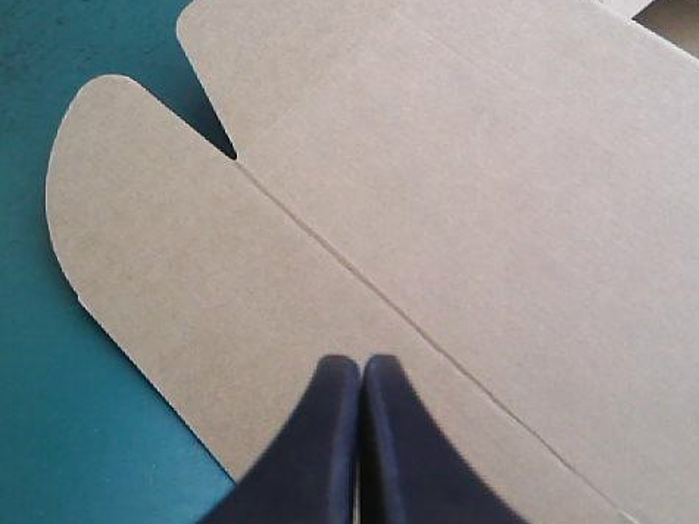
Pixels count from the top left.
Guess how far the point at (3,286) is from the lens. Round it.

35 centimeters

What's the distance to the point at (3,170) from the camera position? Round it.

38 centimeters

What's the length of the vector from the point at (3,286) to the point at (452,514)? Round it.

32 centimeters

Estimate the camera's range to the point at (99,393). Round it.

33 centimeters

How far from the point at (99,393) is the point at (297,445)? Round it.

26 centimeters

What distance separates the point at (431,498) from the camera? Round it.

8 centimeters

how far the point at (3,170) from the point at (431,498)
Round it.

37 centimeters

